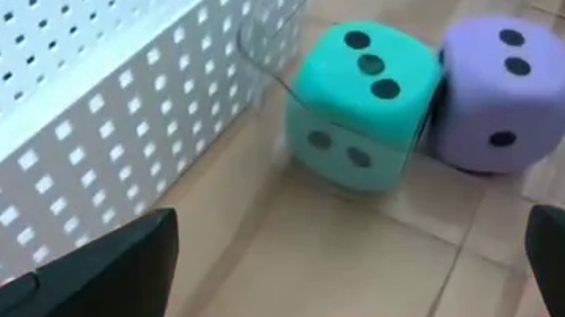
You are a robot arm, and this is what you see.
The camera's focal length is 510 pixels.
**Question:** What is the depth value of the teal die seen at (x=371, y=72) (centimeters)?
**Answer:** 30.9

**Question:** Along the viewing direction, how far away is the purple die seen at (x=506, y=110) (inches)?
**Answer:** 12.4

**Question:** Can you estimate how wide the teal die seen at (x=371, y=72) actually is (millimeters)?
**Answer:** 79

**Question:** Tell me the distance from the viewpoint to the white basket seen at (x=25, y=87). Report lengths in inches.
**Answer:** 14.6

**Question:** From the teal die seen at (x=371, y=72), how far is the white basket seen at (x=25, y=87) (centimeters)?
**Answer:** 25.3

